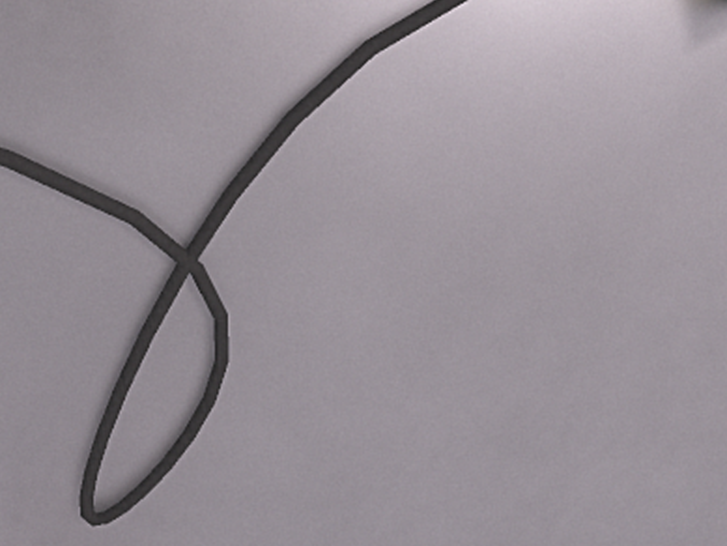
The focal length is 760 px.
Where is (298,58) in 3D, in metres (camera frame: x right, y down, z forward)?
(-0.018, -0.058, 0.205)

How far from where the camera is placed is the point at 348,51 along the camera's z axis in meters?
0.209

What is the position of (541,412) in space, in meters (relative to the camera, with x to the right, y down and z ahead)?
(0.073, 0.057, 0.317)

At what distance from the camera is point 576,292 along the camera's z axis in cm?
28.8

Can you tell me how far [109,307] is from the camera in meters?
0.224

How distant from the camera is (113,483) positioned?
25.9cm

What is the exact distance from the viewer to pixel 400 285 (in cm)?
25.7

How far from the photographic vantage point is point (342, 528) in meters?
0.313

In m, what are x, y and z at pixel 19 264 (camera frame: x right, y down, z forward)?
(-0.096, -0.002, 0.207)

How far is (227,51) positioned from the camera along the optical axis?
197mm

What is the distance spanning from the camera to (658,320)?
31.2 centimetres

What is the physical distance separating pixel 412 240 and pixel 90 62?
0.113 meters

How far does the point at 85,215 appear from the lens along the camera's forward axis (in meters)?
0.206
